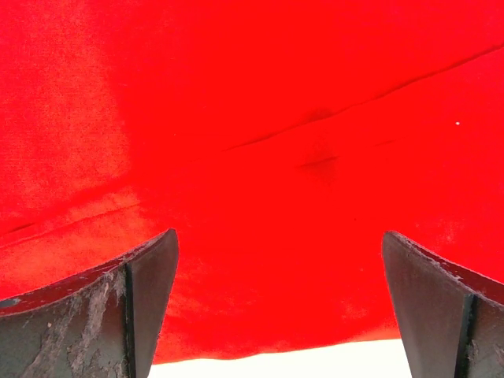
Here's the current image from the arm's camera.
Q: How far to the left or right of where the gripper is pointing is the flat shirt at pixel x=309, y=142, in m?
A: 0.015 metres to the right
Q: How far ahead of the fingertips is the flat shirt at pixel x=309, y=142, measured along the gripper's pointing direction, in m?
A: 0.053 metres
